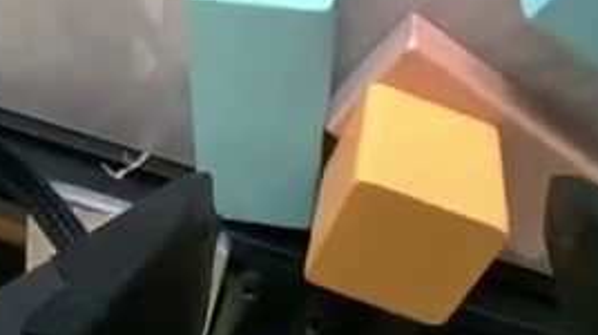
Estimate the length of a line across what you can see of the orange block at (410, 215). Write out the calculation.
Real size ≈ 4.1 cm
Endpoints: (378, 307), (449, 107)
Size in pixels = √((449 − 378)² + (307 − 107)²) = 212 px
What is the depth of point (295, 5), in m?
0.142
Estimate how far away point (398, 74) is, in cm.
14.5
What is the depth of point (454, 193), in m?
0.127
